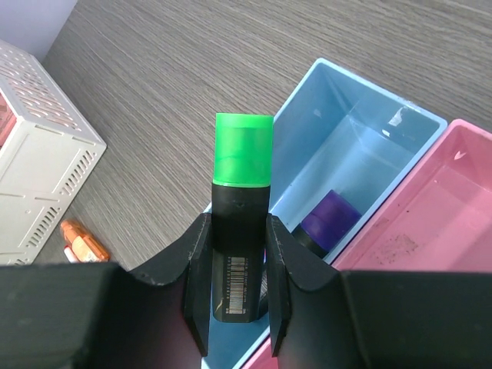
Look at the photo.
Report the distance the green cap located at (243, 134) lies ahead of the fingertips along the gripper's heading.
1.5 centimetres ahead.
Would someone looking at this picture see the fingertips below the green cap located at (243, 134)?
Yep.
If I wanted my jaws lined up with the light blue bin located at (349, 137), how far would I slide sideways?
Probably 7.6 centimetres right.
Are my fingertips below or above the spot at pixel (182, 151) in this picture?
The fingertips appear below the spot at pixel (182, 151) in the picture.
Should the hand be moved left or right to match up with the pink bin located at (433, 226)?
Right!
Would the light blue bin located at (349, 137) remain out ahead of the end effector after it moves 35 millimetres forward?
yep
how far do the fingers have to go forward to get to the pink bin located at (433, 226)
The pink bin located at (433, 226): 1.6 centimetres.
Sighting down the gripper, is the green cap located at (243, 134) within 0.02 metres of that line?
nope
